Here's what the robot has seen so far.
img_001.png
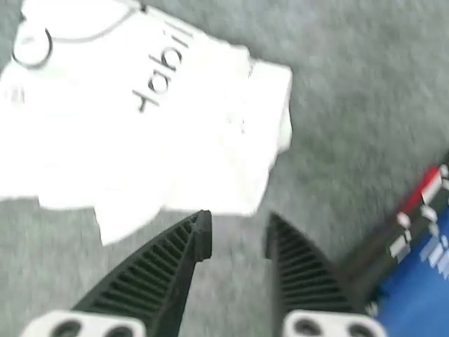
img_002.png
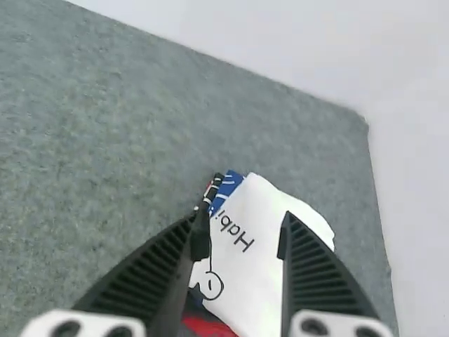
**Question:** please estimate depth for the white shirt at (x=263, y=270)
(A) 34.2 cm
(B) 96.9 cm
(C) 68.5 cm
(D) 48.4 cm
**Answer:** A

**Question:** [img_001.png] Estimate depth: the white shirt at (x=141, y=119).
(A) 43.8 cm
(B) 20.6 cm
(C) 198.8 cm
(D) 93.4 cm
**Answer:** B

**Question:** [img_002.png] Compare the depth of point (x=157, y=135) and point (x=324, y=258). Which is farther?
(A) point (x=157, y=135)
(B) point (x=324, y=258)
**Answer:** A

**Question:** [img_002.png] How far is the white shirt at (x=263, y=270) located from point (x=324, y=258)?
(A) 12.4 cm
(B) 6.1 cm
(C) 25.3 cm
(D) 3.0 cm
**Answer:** C

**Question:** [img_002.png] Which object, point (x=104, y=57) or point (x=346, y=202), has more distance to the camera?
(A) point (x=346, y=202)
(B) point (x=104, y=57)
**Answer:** A

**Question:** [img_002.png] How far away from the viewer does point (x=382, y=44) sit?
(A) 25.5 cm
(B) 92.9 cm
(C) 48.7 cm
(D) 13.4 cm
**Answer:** C

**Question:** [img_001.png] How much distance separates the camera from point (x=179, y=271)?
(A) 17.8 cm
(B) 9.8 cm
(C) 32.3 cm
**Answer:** B

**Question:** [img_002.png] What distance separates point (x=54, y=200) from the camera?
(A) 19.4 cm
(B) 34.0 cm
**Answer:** B

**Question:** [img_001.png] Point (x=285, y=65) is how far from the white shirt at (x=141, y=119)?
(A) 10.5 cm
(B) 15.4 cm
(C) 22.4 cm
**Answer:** A

